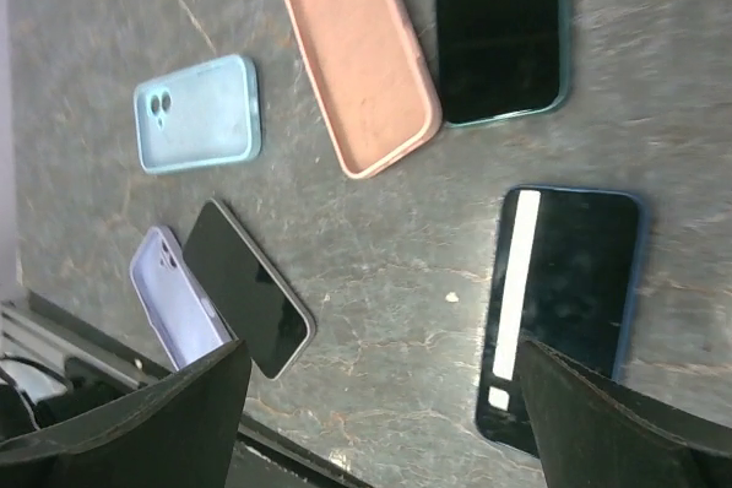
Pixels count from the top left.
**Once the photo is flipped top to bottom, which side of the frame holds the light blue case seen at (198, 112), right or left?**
left

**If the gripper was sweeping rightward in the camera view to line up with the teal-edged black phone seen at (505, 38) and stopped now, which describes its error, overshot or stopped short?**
stopped short

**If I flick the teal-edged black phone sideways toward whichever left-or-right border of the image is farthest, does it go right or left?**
left

